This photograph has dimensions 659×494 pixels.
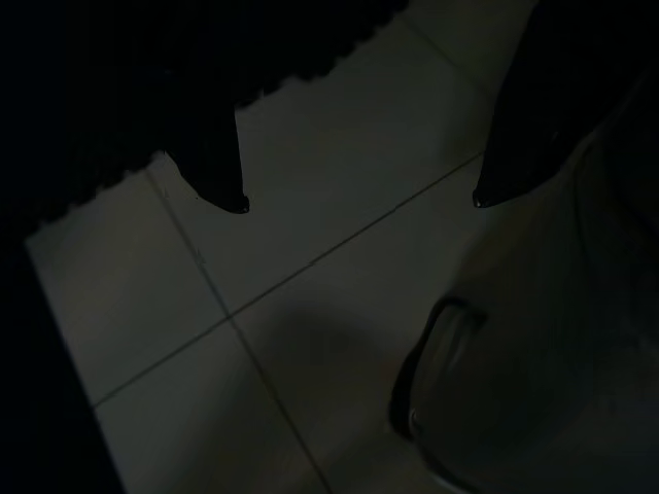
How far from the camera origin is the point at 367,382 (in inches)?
22.81

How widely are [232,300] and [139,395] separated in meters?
0.192

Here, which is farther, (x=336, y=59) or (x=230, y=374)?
(x=336, y=59)

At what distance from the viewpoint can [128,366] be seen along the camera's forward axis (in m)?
0.615

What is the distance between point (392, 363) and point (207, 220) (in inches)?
14.92

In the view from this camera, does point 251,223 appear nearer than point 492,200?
No

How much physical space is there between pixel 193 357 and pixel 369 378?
0.864 ft

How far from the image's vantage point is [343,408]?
57.1 cm

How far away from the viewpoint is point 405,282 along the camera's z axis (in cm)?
62.4

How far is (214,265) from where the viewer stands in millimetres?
660

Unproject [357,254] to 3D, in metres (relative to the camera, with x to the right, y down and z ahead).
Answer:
(0.044, 0.000, 0.646)

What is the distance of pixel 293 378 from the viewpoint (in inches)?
23.24

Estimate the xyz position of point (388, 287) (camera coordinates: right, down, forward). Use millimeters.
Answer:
(90, 50, 623)

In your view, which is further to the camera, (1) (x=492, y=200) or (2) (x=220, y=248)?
(2) (x=220, y=248)

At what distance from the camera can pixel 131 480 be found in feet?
1.841

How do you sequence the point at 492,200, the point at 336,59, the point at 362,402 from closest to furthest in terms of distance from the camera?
the point at 492,200, the point at 362,402, the point at 336,59

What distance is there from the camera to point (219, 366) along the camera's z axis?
0.605m

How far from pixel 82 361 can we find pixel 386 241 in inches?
19.84

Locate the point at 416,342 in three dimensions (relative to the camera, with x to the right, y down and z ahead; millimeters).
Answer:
(126, 127, 592)

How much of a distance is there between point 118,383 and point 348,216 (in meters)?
0.433

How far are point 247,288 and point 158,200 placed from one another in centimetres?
23.5

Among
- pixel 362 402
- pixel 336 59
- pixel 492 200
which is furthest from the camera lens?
pixel 336 59

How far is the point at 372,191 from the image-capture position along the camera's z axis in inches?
26.88
